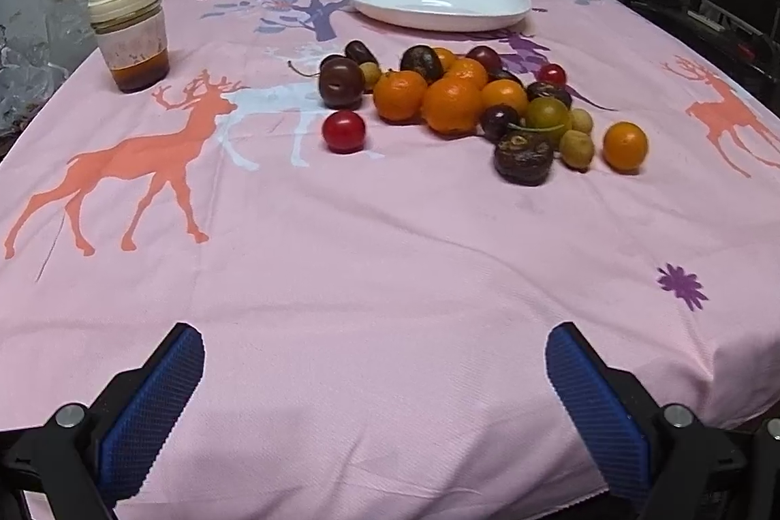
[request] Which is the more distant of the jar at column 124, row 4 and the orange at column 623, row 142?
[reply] The jar.
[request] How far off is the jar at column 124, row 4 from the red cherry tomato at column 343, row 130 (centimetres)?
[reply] 27.5 cm.
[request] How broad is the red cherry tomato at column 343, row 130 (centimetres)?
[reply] 3.0 cm.
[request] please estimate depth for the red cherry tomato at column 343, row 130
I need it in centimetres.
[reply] 28.6 cm.
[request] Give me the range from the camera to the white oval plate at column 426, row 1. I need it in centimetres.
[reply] 56.8 cm.
